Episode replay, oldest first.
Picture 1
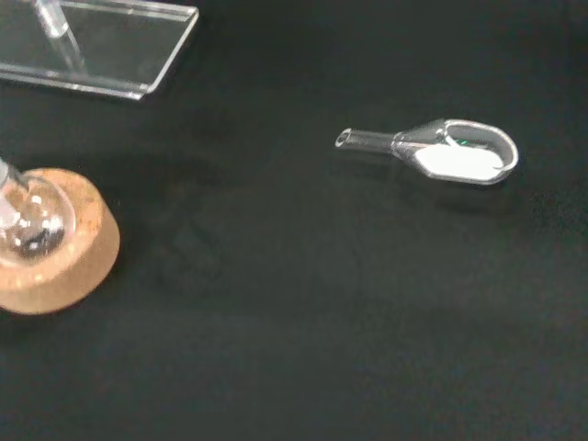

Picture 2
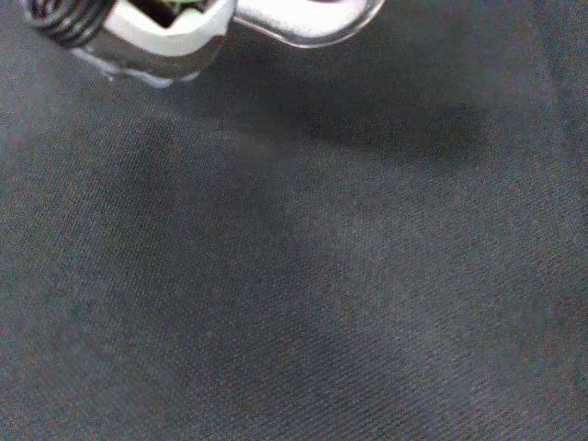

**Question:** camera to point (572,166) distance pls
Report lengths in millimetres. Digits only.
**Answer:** 130

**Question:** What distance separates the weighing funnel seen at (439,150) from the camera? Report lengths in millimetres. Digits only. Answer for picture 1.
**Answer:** 340

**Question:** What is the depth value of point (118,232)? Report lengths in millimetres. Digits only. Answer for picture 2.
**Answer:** 113

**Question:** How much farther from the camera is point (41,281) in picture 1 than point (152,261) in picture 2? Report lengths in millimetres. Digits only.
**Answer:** 174

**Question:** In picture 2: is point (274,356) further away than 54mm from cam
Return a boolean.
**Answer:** true

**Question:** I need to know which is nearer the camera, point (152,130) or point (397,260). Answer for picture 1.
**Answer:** point (397,260)

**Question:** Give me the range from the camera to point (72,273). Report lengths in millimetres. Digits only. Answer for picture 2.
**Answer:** 107

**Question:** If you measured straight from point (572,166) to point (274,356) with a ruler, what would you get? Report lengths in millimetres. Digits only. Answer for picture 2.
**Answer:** 83

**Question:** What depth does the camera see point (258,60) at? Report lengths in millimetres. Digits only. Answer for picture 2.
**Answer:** 147

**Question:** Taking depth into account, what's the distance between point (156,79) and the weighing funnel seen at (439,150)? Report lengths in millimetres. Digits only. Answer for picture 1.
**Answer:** 204

